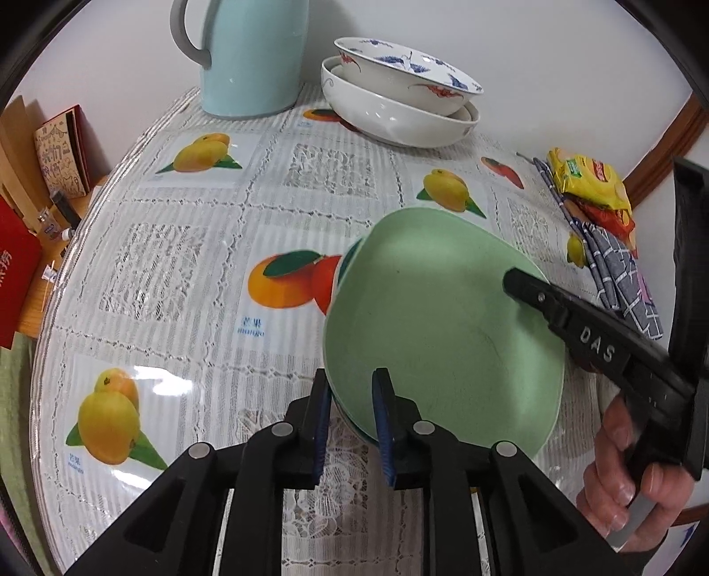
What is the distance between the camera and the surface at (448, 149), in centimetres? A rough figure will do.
30 cm
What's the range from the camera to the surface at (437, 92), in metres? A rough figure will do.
0.19 m
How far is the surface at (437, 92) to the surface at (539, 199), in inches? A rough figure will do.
10 in
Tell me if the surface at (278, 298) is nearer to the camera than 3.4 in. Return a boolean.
False
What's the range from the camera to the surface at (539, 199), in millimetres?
319 mm
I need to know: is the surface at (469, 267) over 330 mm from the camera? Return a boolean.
False
